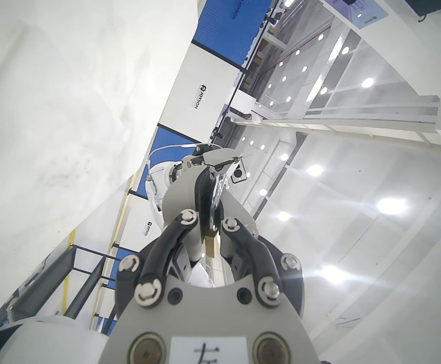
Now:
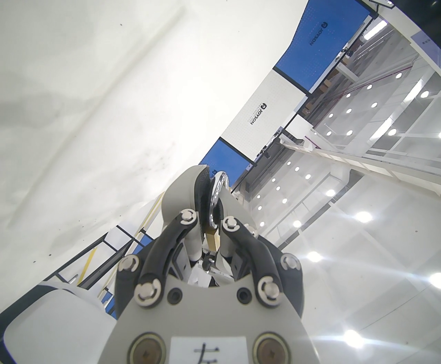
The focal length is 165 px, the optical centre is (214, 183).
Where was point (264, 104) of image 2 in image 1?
[203, 86]
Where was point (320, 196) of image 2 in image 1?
[276, 162]
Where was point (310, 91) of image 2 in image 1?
[243, 65]
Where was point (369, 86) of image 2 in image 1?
[297, 51]
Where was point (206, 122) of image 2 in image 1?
[122, 116]
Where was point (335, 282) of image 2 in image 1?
[306, 231]
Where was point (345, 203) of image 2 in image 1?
[297, 163]
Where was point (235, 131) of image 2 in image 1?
[181, 118]
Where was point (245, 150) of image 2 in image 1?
[195, 135]
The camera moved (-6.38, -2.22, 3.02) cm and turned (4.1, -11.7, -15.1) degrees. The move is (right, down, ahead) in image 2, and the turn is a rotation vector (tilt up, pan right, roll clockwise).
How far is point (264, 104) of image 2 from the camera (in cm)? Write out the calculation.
Same point in image 1: (203, 86)
Lens distortion: small
Corrected for the turn = (203, 86) rotated by (-4.1, 11.7, 15.1) degrees = (260, 104)
Disparity in x = 260 − 264 = -4 px, too small to triangulate
Estimated depth ≈ 289.0 cm
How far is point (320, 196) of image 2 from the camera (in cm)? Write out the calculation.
Same point in image 1: (276, 162)
Lens distortion: small
Corrected for the turn = (276, 162) rotated by (-4.1, 11.7, 15.1) degrees = (320, 196)
Disparity in x = 320 − 320 = 0 px, too small to triangulate
Estimated depth ≈ 873.3 cm
